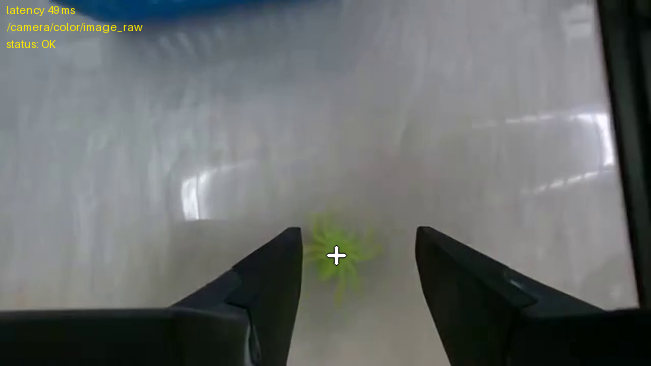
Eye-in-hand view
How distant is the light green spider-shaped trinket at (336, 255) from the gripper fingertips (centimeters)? approximately 1.0 centimeters
